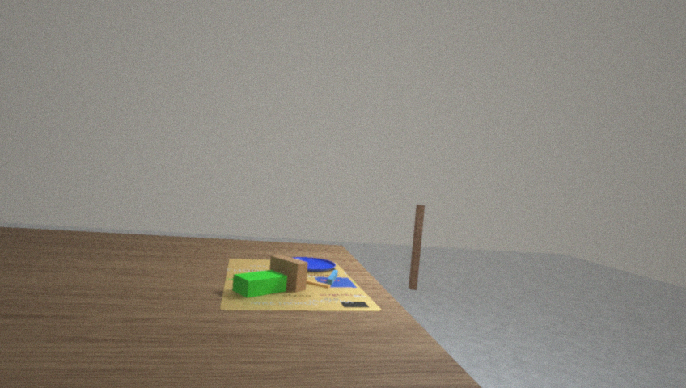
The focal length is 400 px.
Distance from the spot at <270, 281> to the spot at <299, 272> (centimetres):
6.8 cm
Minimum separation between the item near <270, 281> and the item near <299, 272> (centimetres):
0.7 cm
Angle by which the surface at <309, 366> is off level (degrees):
0 deg
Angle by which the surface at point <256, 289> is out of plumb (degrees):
0 deg
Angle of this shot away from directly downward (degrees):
88 deg
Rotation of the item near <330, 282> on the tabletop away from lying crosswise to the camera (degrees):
82 deg
